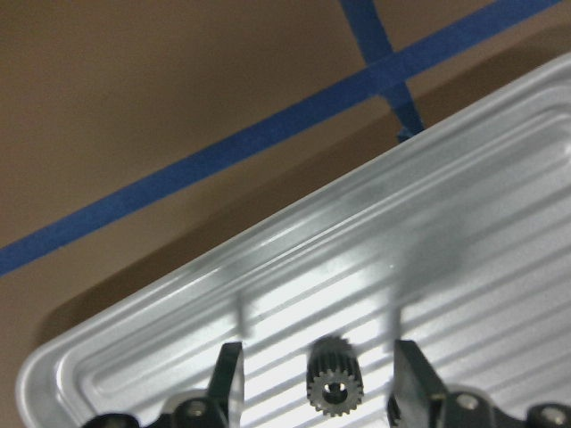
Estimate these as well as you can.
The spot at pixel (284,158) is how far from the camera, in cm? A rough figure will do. Approximately 15 cm.
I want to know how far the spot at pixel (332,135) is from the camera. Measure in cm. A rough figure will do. Depth: 15 cm.
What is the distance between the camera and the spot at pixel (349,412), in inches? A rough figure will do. The spot at pixel (349,412) sits about 6 in away.
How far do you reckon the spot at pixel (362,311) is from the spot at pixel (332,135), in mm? Around 68 mm.
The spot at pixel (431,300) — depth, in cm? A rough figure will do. Its depth is about 16 cm.
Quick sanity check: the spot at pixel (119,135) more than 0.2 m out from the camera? No
